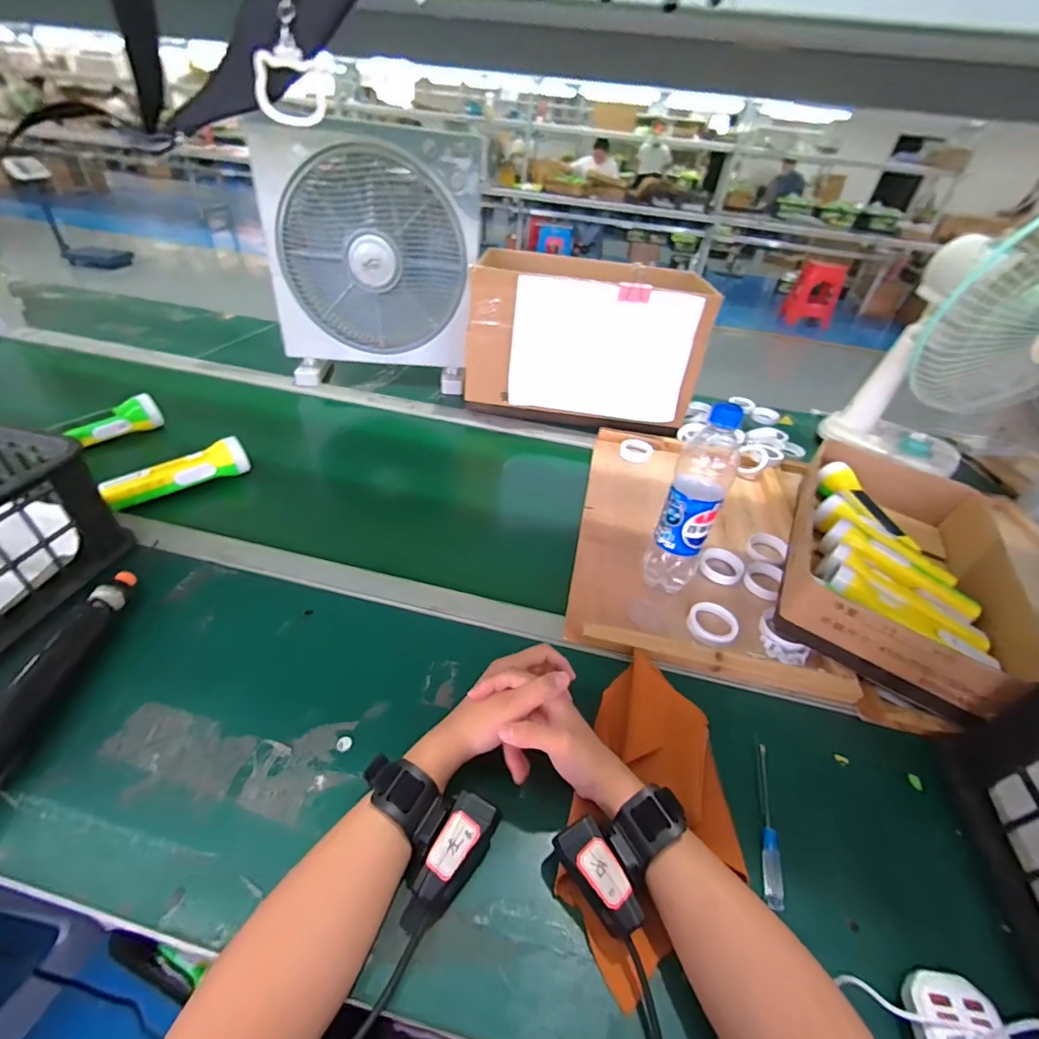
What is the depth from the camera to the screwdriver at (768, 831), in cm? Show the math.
Edge pixels: (762, 743), (776, 912)
Physical span across the line of sight ≈ 14.1 cm
Span in the image = √((776 − 762)² + (912 − 743)²) = 170 px
Focal length ≈ 470 px
Distance = focal length × physical span ÷ span in the image = 470 × 14.1 ÷ 170 = 39.0 cm
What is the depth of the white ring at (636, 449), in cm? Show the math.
Edge pixels: (619, 451), (654, 451)
Physical span across the line of sight ≈ 6.2 cm
Span in the image = 654 − 619 = 35 px
Distance = focal length × physical span ÷ span in the image = 470 × 6.2 ÷ 35 = 83.3 cm
